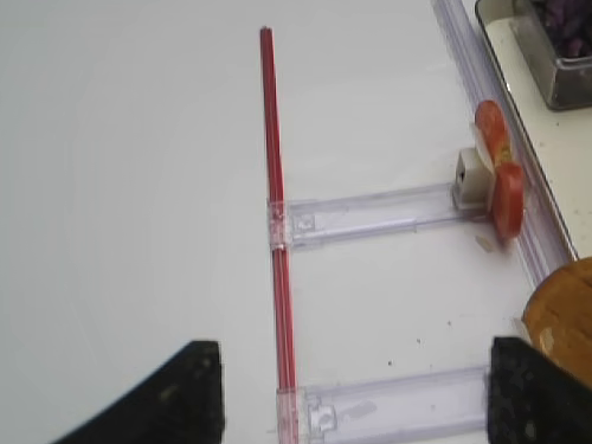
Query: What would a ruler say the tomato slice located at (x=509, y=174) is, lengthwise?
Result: 4.7 centimeters or so.
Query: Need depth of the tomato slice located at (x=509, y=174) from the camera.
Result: I'd estimate 34.9 centimeters.
